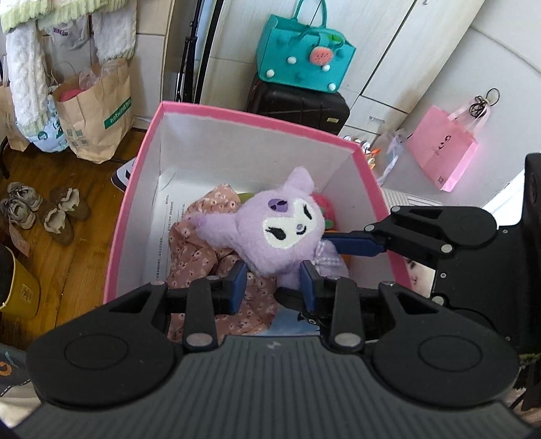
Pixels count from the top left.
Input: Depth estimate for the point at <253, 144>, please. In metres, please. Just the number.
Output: 0.243
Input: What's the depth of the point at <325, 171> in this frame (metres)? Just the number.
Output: 0.283
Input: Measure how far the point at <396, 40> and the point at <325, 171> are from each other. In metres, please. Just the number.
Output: 0.943
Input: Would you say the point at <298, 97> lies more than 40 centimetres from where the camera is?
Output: yes
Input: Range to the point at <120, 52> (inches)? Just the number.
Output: 27.9
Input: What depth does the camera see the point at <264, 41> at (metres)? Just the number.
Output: 0.668
